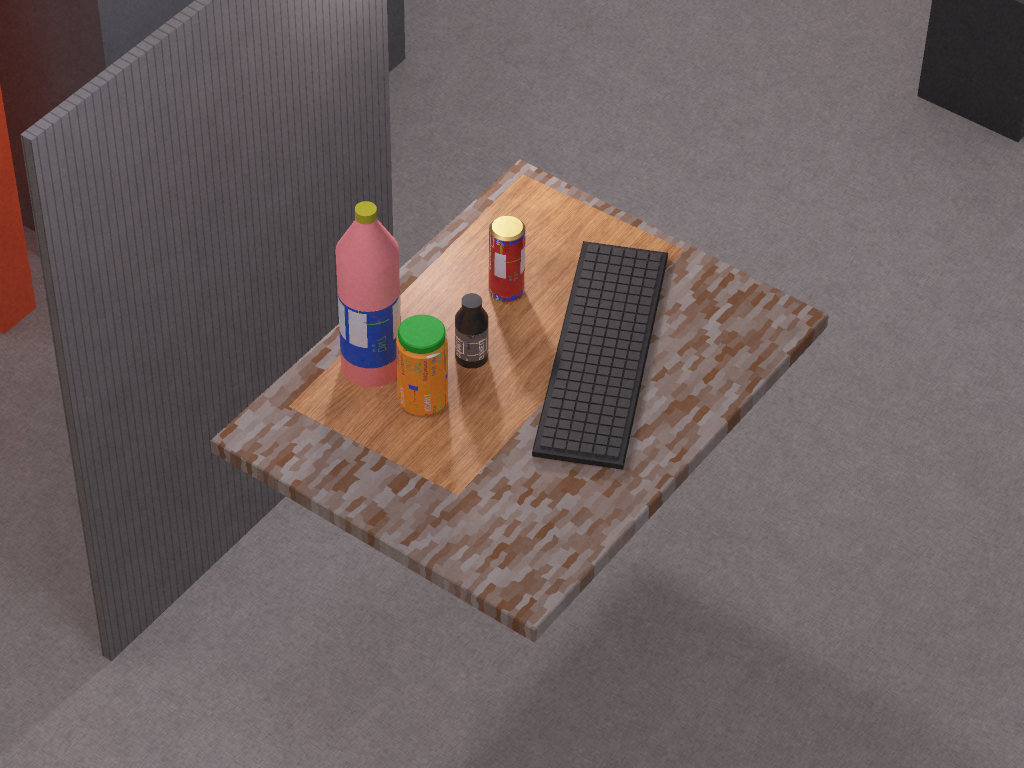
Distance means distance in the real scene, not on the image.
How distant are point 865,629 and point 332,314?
103.0 centimetres

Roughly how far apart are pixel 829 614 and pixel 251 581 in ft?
3.179

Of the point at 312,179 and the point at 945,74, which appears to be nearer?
the point at 312,179

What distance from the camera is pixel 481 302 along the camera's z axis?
3.934 m

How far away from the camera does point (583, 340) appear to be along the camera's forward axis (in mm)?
4023

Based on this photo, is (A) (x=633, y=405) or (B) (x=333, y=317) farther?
(B) (x=333, y=317)

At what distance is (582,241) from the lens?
4189mm

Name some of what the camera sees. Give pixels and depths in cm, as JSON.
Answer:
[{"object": "can", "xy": [506, 258], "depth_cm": 402.6}, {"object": "bottle", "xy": [368, 299], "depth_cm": 384.6}]

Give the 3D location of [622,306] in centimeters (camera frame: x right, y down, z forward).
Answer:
(16.3, -11.4, 407.1)

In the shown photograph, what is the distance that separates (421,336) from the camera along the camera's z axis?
385.0 centimetres

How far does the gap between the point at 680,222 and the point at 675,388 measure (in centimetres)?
131.3

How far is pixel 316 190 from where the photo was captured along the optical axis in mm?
4385

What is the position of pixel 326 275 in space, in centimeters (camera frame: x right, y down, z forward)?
(-30.4, -17.8, 453.8)

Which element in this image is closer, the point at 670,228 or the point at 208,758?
the point at 208,758

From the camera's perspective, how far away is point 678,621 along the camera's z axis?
4.596 m

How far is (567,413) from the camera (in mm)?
3924

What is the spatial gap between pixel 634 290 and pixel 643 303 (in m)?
0.030

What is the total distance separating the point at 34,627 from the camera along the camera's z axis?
4.572 metres
